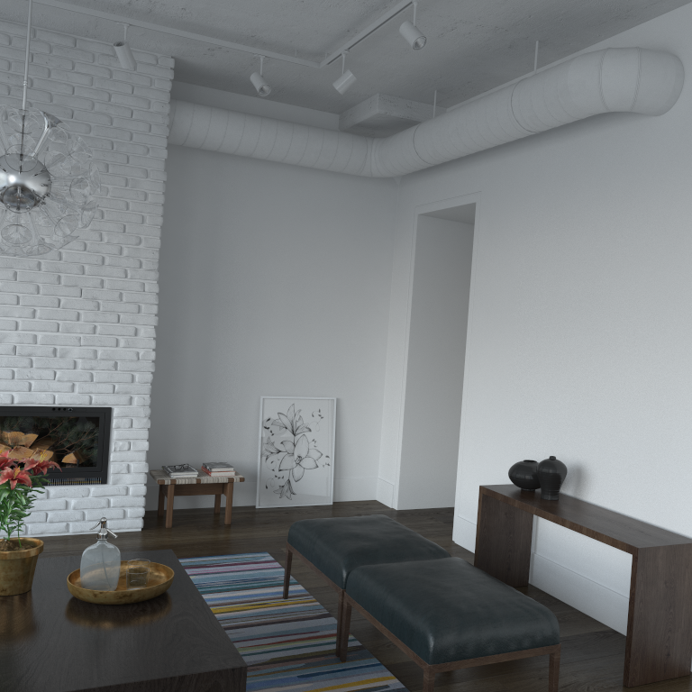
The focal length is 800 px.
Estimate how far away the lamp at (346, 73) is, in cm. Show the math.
Edge pixels: (348, 49), (336, 90)
Real size ≈ 25.9 cm
Apparent size = √((348 − 336)² + (90 − 49)²) = 43 px
Distance = focal length × real size / apparent size = 800 × 25.9 / 43 = 481.9 cm
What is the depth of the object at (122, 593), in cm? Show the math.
Edge pixels: (66, 582), (172, 582)
Real size ≈ 41.1 cm
Apparent size = 172 − 66 = 106 px
Distance = focal length × real size / apparent size = 800 × 41.1 / 106 = 310.2 cm
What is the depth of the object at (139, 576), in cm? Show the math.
Edge pixels: (138, 559), (138, 588)
Real size ≈ 11.5 cm
Apparent size = 588 − 559 = 29 px
Distance = focal length × real size / apparent size = 800 × 11.5 / 29 = 317.2 cm
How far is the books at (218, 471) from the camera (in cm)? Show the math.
Edge pixels: (200, 469), (235, 473)
Real size ≈ 25.5 cm
Apparent size = √((235 − 200)² + (473 − 469)²) = 35 px
Distance = focal length × real size / apparent size = 800 × 25.5 / 35 = 582.9 cm
